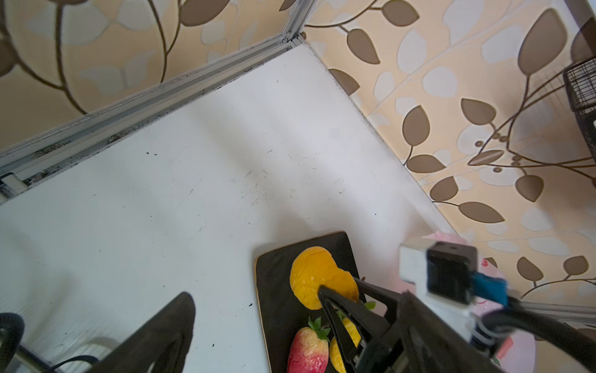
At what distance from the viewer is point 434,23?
0.457m

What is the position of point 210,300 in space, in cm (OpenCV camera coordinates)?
(-11.8, 14.5, 28.2)

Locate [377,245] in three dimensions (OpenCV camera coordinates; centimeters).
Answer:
(18.4, 12.7, 48.3)

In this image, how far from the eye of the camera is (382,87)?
1.926ft

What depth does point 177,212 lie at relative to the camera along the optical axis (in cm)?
29.5

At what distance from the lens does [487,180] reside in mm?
586

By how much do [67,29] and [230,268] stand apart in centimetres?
31.5

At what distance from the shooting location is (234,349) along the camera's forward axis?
10.98 inches

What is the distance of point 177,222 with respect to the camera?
291mm

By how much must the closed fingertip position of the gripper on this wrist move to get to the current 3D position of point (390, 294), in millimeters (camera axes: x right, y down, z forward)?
(98, 55, 124)

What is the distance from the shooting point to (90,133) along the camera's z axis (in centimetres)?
29.2

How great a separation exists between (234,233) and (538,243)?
0.865 metres

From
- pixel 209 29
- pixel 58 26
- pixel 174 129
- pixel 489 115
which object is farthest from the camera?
pixel 489 115

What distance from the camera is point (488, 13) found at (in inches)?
16.08

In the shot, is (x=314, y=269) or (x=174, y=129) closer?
(x=314, y=269)

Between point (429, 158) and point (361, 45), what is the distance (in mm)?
363

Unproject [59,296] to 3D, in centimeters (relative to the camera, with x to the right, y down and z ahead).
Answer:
(-24.8, 10.7, 21.6)

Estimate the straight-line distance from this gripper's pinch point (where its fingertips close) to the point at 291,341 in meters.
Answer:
0.264

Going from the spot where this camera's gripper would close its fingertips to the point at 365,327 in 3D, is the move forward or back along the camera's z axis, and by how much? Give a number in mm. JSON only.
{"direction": "forward", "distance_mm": 80}

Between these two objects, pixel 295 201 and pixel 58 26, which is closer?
pixel 58 26

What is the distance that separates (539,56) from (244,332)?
705 millimetres

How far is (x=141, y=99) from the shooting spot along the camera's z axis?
35.6 centimetres

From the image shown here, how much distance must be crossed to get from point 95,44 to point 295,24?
1.619 feet

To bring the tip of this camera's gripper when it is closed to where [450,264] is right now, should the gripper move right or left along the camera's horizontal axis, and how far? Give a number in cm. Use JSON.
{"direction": "right", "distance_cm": 10.7}

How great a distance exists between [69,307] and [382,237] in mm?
528

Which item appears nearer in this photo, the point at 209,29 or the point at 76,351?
the point at 76,351

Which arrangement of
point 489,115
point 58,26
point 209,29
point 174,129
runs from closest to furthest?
1. point 58,26
2. point 174,129
3. point 209,29
4. point 489,115
